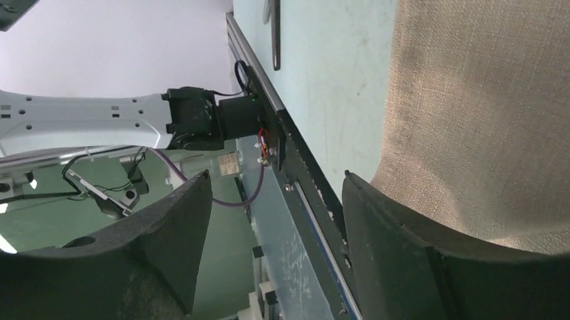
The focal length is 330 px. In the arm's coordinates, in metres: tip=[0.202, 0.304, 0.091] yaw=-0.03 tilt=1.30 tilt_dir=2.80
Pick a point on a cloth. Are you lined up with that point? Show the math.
Cloth: pixel (488, 164)
Spot straight below the gripper: (417, 150)
Error right in the picture ≈ 0.035 m
Error up in the picture ≈ 0.016 m (measured parallel to the ground, though from here the point appears below the landing spot)
Picture right, in the arm's axes = (cos(yaw), sin(yaw)) = (cos(-0.03), sin(-0.03)) = (1.000, -0.030)
Picture up, in the arm's axes = (-sin(yaw), cos(yaw)) = (0.030, 1.000)
Move = error right * picture right + error up * picture up = 0.035 * (1.000, -0.030) + 0.016 * (0.030, 1.000) = (0.035, 0.015) m
Target = tip + move = (0.202, 0.304) + (0.035, 0.015) = (0.237, 0.319) m
Distance to move = sqrt(0.035^2 + 0.015^2) = 0.038 m
Lined up (within 0.02 m)? 0.038 >= 0.02, so no
